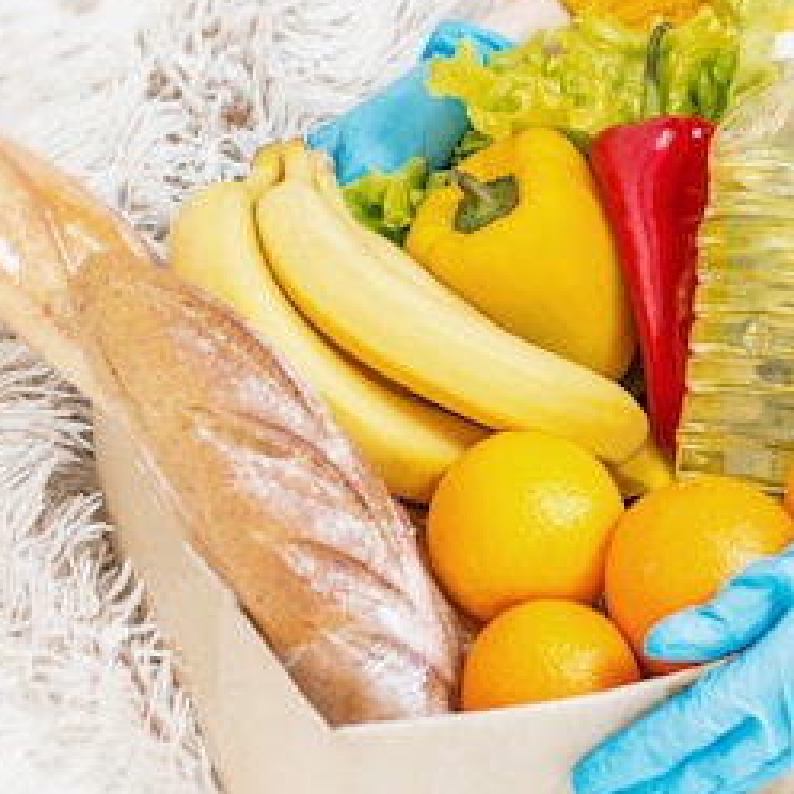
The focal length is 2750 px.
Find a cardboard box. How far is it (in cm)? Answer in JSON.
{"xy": [388, 776], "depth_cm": 103.7}
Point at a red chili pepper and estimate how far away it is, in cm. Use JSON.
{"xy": [657, 235], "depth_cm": 125.9}
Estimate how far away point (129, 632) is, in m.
1.176
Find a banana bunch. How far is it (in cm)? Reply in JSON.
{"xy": [385, 328], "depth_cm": 121.3}
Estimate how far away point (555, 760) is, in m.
1.068
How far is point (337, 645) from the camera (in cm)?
108.4
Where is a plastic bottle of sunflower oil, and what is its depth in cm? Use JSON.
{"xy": [792, 264], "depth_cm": 126.5}
